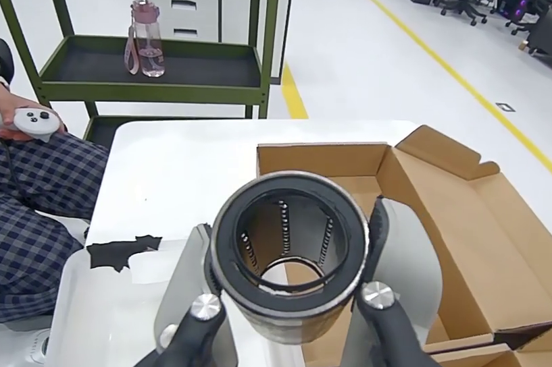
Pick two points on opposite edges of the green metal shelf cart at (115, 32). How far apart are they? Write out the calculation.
Real size ≈ 65.3 cm
Edges: (8, 28), (273, 40)
Apparent size = √((273 − 8)² + (40 − 28)²) = 265 px
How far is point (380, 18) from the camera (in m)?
3.191
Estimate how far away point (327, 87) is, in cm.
207.1
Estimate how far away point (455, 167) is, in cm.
57.5
